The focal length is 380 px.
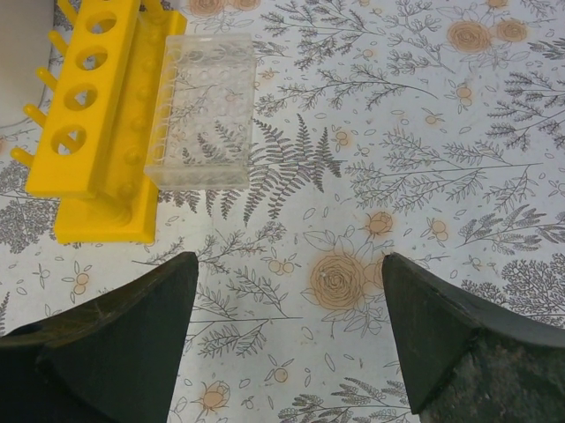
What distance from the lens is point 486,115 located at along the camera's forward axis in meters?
0.324

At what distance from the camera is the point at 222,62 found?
1.164ft

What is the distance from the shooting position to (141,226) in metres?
0.295

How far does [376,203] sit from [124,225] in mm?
197

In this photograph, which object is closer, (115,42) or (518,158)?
(115,42)

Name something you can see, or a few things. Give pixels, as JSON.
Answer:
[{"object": "clear tube holder", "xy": [205, 111]}]

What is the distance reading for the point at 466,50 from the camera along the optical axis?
35.1cm

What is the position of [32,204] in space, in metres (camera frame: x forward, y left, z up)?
(0.326, 0.212, 0.006)

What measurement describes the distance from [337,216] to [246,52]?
0.178m

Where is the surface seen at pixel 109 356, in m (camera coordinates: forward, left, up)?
(0.080, 0.036, -0.031)

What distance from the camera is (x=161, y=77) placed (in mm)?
328

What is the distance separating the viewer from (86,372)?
2.80 inches

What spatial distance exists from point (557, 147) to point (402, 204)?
141 millimetres

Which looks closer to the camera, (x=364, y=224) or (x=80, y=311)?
(x=80, y=311)

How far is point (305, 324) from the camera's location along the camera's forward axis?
0.273 m

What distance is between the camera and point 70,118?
0.792 feet

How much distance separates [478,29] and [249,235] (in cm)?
29.3

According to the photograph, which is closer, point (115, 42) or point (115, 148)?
point (115, 42)
